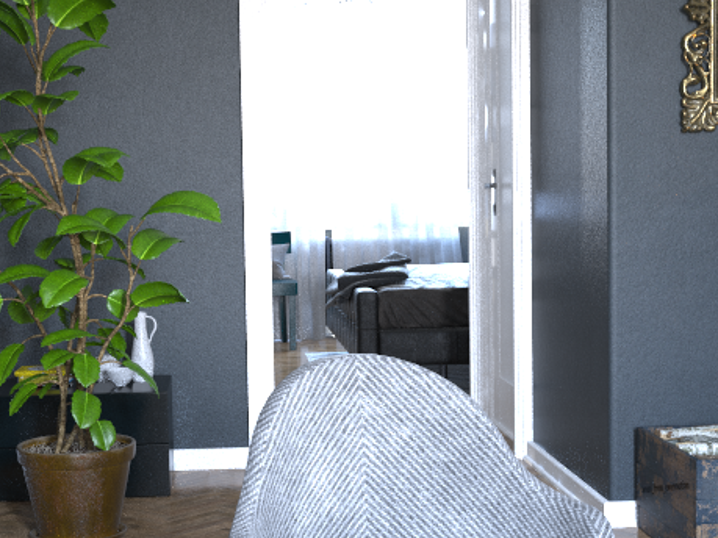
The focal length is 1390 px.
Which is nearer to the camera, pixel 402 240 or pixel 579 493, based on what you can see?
pixel 579 493

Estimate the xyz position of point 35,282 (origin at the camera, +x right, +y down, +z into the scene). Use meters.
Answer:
(-1.27, 0.05, 5.39)

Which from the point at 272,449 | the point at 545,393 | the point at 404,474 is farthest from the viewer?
the point at 545,393

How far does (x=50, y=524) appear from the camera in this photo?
429 cm

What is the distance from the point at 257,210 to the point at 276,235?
451 cm

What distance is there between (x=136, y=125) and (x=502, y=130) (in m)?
1.70

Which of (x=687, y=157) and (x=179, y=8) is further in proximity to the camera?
(x=179, y=8)

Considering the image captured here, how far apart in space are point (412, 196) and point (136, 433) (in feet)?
17.6

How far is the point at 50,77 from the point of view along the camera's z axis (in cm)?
425

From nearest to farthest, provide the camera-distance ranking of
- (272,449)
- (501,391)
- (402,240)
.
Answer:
1. (272,449)
2. (501,391)
3. (402,240)

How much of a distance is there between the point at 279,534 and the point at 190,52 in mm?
3425

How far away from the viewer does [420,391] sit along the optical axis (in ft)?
8.00

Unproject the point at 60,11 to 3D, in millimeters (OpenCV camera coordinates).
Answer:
(-917, -789, 4228)

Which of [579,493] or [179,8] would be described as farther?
[179,8]

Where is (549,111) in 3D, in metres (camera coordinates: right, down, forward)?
(0.71, -0.58, 5.20)

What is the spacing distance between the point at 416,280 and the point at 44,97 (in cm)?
369

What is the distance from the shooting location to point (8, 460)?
490cm

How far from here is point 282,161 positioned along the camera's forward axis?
9.96 metres

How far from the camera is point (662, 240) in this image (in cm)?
447

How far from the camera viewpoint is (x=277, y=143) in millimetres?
9965

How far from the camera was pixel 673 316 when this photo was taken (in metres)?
4.49

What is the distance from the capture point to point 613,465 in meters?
4.50

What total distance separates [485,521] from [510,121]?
3.80m
